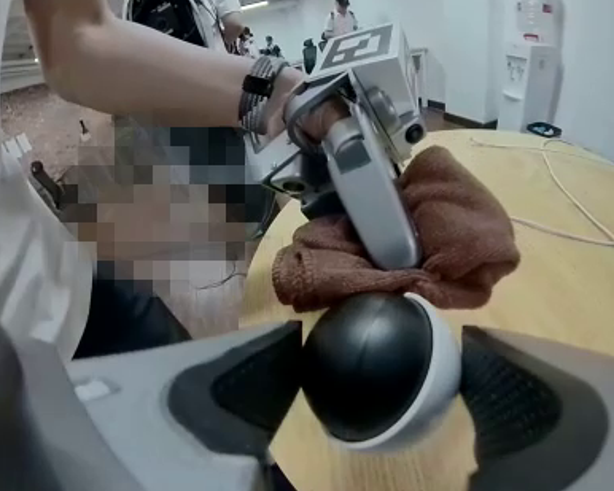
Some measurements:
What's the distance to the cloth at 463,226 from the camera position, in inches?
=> 3.6 in
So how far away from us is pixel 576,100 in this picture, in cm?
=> 73.5 cm
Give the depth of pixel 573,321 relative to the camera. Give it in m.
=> 0.115 m
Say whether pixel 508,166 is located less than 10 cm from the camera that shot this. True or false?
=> False
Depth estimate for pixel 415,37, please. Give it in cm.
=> 175.8 cm
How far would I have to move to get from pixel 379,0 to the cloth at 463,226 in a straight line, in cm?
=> 341.9 cm
